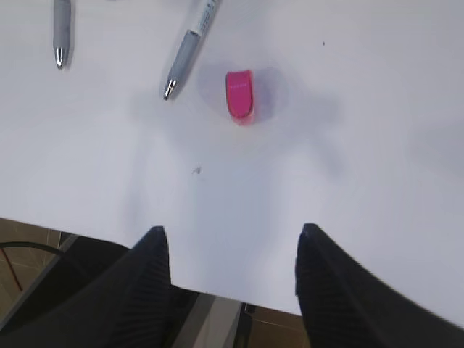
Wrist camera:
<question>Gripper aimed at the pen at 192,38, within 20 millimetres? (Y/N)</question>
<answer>N</answer>
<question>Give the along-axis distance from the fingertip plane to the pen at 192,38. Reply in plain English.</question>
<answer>194 millimetres from the fingertips.</answer>
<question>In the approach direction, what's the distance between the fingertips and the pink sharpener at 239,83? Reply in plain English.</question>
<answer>155 millimetres ahead.</answer>
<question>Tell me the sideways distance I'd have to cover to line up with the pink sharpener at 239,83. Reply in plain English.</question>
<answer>Around 10 millimetres right.</answer>
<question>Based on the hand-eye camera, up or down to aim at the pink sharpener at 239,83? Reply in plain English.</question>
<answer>Up.</answer>
